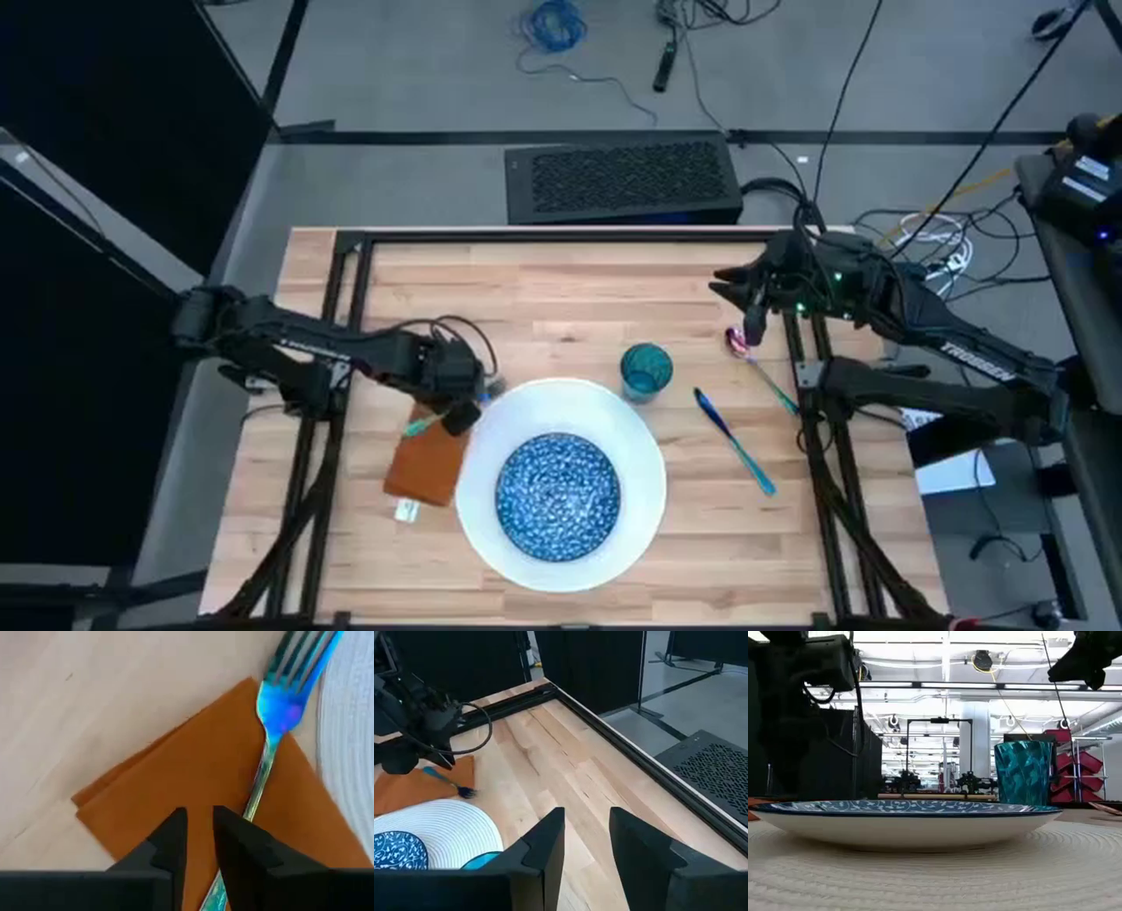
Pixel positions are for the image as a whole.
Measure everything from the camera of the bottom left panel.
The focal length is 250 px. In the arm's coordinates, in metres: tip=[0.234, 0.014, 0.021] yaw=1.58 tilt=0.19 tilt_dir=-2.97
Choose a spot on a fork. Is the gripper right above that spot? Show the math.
Fork: at (273, 732)
Where the gripper would land: (198, 802)
Error right in the image ≈ 0.037 m
Error up in the image ≈ 0.036 m
Image right, in the arm's axes = (cos(yaw), sin(yaw)) = (cos(1.58), sin(1.58)) = (-0.009, 1.000)
Image up, in the arm's axes = (-sin(yaw), cos(yaw)) = (-1.000, -0.009)
Move = error right · image right + error up · image up = 0.037 · (-0.009, 1.000) + 0.036 · (-1.000, -0.009) = (-0.036, 0.037) m
Target = tip + move = (0.234, 0.014) + (-0.036, 0.037) = (0.198, 0.051) m
Length of the move = √((-0.036)² + 0.037²) = 0.052 m
Lined up (within 0.02 m)? 0.052 ≥ 0.02, so no
